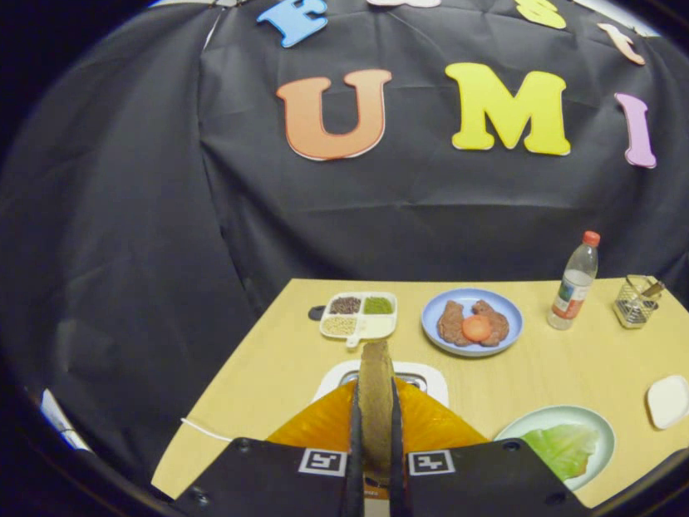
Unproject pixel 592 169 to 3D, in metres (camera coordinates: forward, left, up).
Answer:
(0.490, -0.723, 0.323)

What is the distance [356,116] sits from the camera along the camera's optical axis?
0.647 meters

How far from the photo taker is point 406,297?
24.70 inches

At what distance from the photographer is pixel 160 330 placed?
58.6 centimetres

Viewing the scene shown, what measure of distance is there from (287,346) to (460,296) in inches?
15.70

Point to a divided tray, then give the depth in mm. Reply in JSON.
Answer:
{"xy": [359, 317], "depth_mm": 558}

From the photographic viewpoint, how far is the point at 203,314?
72.9cm

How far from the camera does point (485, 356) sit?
16.19 inches

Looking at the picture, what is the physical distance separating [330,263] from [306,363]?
1.391 ft

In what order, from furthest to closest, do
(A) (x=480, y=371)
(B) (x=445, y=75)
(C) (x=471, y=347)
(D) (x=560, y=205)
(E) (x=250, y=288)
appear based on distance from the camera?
(E) (x=250, y=288)
(D) (x=560, y=205)
(B) (x=445, y=75)
(C) (x=471, y=347)
(A) (x=480, y=371)

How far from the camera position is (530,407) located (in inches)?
10.69

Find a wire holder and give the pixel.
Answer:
[637, 301]

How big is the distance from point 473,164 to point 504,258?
0.338 metres

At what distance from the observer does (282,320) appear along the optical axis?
606 millimetres

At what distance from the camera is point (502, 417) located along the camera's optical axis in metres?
0.275

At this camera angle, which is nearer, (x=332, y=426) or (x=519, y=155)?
(x=332, y=426)

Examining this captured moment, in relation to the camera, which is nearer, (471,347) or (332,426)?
(332,426)

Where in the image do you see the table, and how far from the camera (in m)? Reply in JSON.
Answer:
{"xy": [574, 357], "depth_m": 0.328}

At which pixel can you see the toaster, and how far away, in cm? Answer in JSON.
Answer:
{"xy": [423, 375], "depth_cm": 22.7}

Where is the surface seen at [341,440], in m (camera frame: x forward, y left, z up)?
(0.076, 0.004, -0.077)

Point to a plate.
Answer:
(594,425)

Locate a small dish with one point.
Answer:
(670, 401)

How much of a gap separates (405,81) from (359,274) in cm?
68.6
